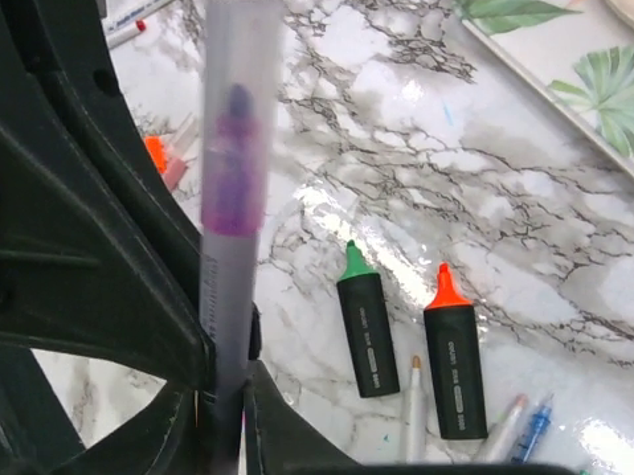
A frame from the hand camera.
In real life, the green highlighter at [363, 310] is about 3.8 inches long.
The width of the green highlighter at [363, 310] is 1.0 inches.
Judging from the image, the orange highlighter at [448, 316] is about 3.9 inches long.
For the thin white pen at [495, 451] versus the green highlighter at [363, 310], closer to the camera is the thin white pen.
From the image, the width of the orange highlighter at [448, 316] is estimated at 1.0 inches.
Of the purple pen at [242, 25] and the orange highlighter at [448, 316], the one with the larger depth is the orange highlighter.
